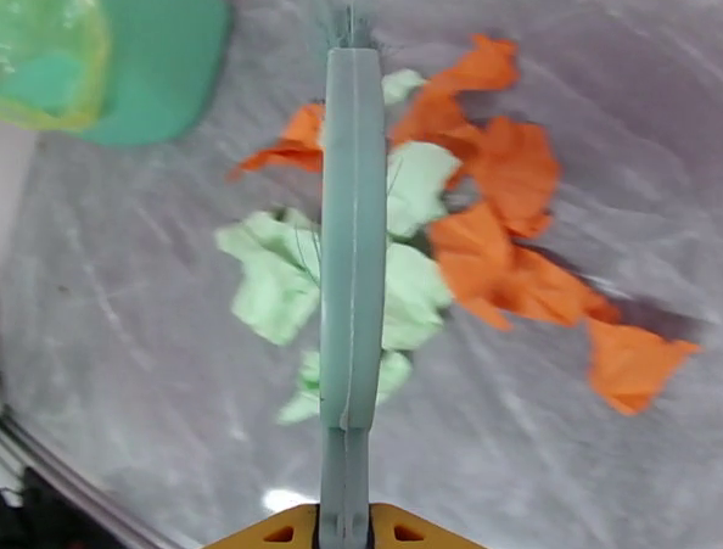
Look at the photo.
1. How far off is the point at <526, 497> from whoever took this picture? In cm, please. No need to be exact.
Approx. 31 centimeters
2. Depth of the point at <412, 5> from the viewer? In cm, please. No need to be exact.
Approx. 40 centimeters
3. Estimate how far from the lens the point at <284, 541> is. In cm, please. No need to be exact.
Approx. 8 centimeters
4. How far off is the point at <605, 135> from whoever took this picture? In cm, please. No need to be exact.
Approx. 32 centimeters
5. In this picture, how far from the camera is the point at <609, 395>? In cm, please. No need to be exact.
Approx. 30 centimeters
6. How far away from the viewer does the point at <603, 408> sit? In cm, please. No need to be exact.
Approx. 30 centimeters
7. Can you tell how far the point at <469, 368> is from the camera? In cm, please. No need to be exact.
Approx. 34 centimeters
